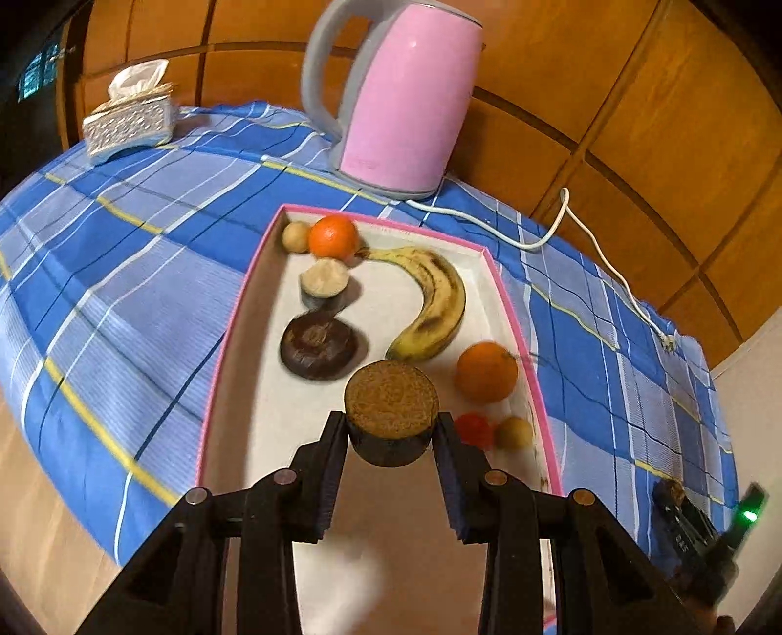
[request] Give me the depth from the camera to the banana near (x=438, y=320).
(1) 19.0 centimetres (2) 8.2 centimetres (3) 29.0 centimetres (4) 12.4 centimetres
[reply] (1)
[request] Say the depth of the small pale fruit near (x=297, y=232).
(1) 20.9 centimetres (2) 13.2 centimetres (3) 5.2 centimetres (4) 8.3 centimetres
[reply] (1)
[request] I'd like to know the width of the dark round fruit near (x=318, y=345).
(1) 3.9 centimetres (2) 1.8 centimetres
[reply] (1)
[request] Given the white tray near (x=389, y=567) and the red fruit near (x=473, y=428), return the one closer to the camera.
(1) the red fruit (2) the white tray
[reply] (2)
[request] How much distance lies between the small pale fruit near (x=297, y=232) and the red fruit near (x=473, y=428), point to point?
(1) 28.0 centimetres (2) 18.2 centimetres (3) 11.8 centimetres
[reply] (2)
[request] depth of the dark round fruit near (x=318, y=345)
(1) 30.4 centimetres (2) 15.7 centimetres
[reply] (2)
